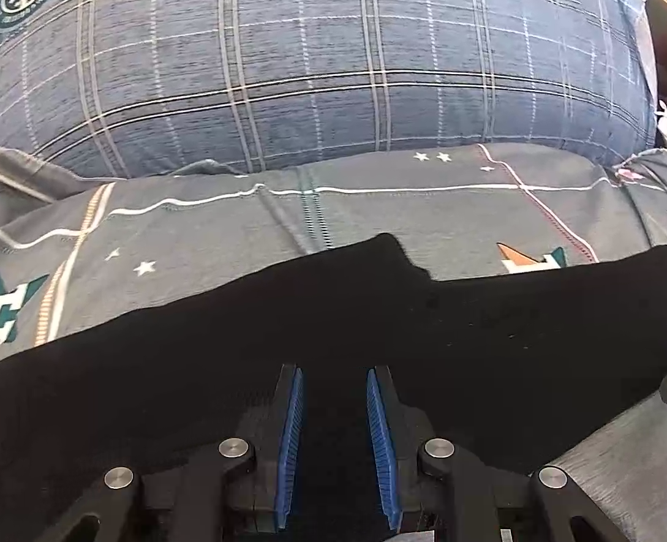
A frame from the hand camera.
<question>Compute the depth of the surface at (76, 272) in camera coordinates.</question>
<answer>249 mm</answer>
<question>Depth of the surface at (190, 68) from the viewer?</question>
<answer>328 mm</answer>
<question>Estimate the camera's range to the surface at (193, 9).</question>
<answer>302 mm</answer>
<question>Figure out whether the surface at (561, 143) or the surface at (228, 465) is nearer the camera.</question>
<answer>The surface at (228, 465)</answer>
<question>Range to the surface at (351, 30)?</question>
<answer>357 mm</answer>
